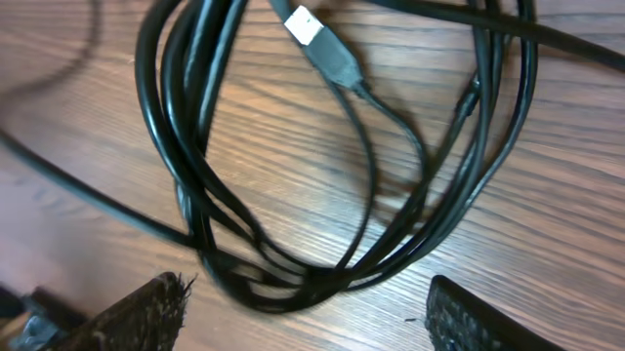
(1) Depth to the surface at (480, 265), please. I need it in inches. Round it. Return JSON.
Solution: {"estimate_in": 7}
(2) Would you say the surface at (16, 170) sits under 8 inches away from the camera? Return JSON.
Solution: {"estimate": false}
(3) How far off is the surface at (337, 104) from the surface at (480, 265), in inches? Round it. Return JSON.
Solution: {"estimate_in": 5}
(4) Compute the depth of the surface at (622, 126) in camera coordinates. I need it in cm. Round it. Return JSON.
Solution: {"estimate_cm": 12}
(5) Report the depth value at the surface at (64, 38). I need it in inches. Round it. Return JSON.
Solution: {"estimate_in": 9}
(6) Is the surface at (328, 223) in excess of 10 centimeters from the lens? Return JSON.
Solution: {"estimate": true}
